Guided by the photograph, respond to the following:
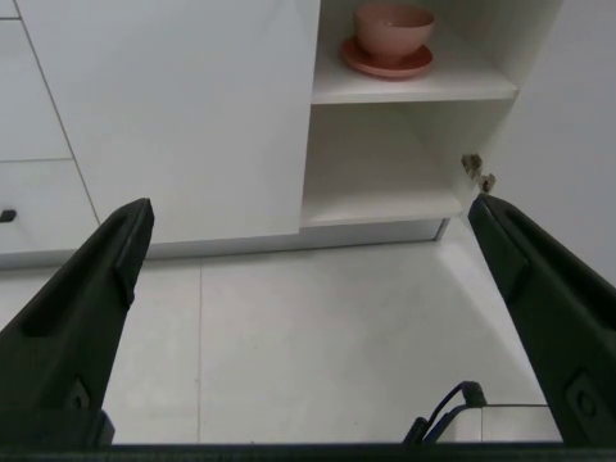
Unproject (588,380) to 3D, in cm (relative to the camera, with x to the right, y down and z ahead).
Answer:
(5.3, 2.8, 8.0)

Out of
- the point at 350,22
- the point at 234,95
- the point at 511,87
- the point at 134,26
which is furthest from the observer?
the point at 350,22

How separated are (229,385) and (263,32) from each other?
0.58 metres

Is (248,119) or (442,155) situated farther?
(442,155)

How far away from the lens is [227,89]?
2.026 ft

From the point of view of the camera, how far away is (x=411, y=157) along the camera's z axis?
3.342 ft

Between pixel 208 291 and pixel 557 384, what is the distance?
2.680 ft

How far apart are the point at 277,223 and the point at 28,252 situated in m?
0.48

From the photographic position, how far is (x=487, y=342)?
0.85 m

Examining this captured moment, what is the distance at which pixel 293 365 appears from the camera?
771mm

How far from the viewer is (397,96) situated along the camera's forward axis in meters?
0.70

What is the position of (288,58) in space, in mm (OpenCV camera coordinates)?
(-29, -249, 605)

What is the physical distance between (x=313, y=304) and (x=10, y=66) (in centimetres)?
64.7

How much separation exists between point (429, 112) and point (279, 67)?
534mm

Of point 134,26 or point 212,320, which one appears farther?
point 212,320

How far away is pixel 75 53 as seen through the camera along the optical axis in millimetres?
543

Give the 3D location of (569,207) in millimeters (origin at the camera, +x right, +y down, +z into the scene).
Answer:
(413, -37, 679)

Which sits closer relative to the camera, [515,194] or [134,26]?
[134,26]

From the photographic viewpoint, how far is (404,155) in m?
1.02

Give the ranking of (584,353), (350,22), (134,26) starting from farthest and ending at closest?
(350,22)
(134,26)
(584,353)

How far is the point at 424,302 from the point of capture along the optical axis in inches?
35.23

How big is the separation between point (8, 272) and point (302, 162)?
665mm

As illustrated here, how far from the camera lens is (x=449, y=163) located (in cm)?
96.3
